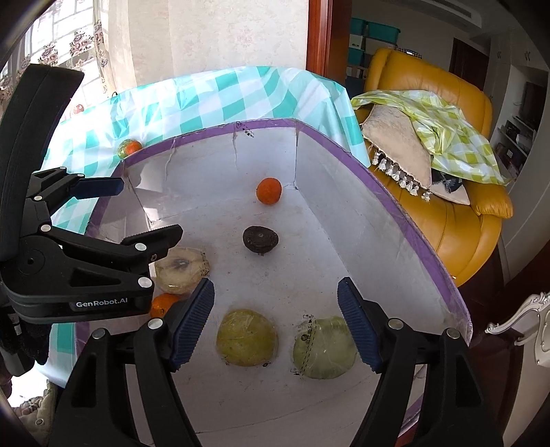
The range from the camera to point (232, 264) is 24.7 cm.
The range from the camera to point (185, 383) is 15.4 cm.
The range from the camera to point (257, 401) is 15.0 cm.
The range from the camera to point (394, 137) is 59.6 cm.
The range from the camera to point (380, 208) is 17.2 cm.
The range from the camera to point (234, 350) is 16.2 cm.
